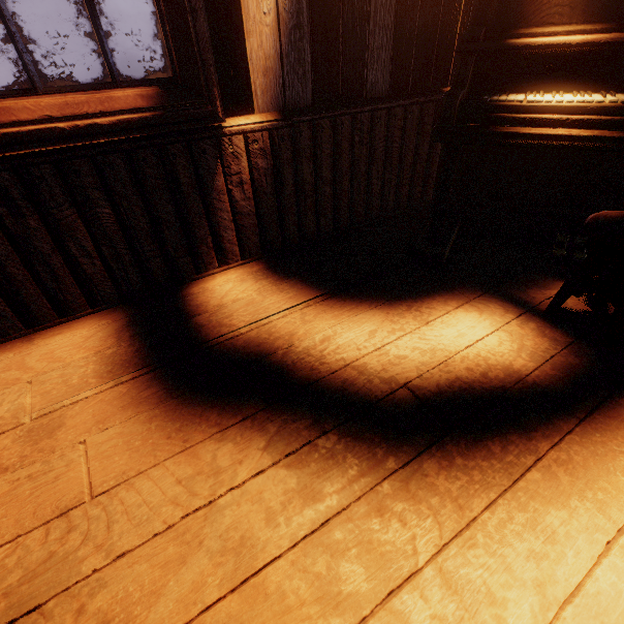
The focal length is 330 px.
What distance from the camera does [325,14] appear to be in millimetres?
1815

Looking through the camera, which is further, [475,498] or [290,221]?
[290,221]

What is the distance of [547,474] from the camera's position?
1101mm

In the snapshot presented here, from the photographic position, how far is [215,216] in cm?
201

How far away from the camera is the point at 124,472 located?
1167 millimetres

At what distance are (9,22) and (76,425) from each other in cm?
157

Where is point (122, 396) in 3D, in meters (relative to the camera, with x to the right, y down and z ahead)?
(-0.83, 0.37, 1.44)

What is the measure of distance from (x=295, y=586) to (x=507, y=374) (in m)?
1.15

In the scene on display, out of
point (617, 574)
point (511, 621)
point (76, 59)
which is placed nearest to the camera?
point (511, 621)

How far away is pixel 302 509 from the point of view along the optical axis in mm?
1047

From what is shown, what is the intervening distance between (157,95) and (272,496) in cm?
179

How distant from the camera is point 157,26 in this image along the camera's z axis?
34929 mm

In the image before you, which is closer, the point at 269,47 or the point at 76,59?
the point at 269,47

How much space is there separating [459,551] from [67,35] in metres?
39.6

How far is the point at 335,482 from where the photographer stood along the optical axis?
1108mm

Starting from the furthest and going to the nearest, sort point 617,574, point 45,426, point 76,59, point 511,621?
point 76,59, point 45,426, point 617,574, point 511,621

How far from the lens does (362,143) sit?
2.30 m

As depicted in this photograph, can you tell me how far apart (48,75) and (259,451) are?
34.9m

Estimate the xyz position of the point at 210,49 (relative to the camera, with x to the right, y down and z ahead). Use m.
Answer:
(-0.48, -1.23, 1.55)

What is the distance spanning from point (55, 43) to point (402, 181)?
3673 cm

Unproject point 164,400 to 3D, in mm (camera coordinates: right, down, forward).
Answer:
(-629, 378, 1408)

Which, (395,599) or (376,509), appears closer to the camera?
(395,599)

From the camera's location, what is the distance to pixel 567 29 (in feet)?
5.51
